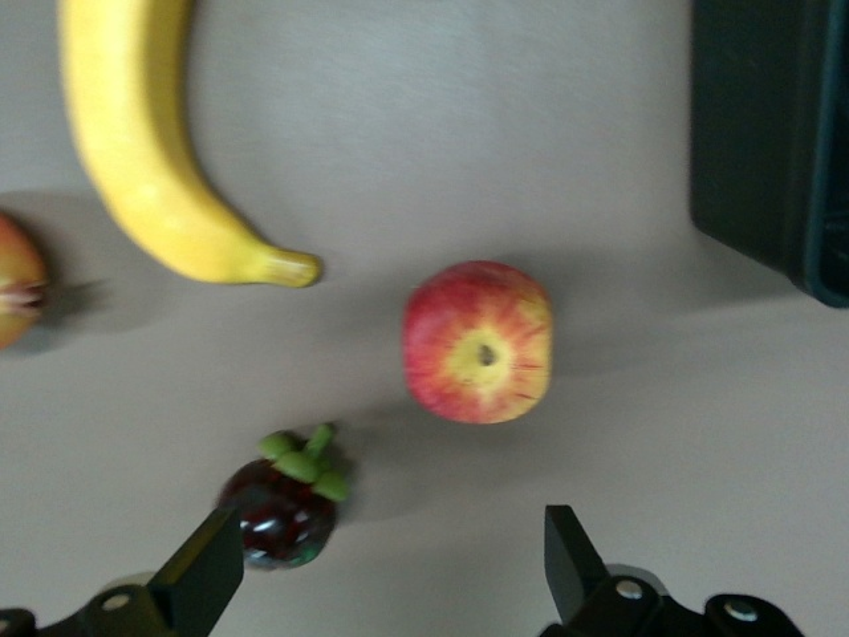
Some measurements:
<question>In the left-right direction, how far is the box at pixel column 770, row 132 from the fingers, in cm? A rough figure will do. Use signs: + is right.</question>
<answer>+12</answer>
<question>wrist view, fingers at the box at pixel column 770, row 132, up or down?</question>
<answer>up</answer>
<question>Is the dark mangosteen at pixel column 285, row 504 right of the gripper or left of it?</question>
<answer>left</answer>
<question>In gripper-forward terms, how far away is the dark mangosteen at pixel column 285, row 504 from the tips, in cm? A rough figure will do.</question>
<answer>8</answer>
